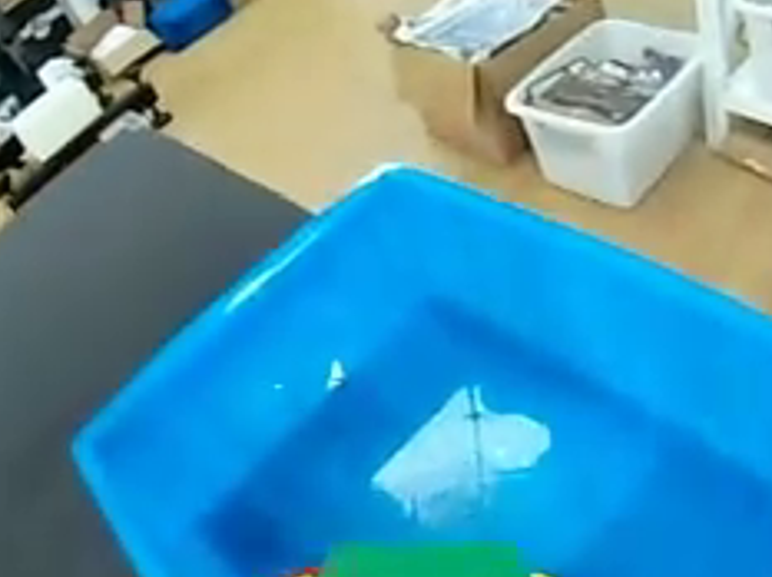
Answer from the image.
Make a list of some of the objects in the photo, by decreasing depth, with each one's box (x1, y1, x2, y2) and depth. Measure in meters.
- brown cardboard box: [66, 10, 166, 80]; 2.551 m
- white plastic storage bin: [507, 20, 702, 209]; 1.315 m

